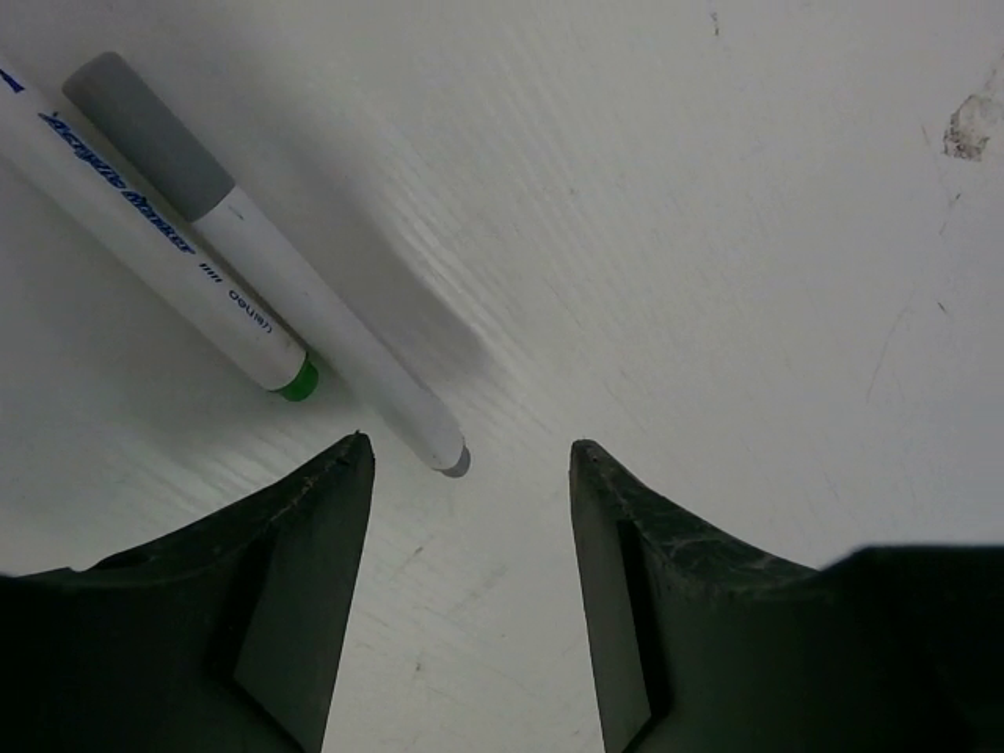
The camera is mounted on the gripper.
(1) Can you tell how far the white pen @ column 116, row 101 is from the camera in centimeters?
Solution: 11.1
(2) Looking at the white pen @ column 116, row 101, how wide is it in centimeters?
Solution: 1.2
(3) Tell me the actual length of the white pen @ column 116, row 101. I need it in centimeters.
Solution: 12.8
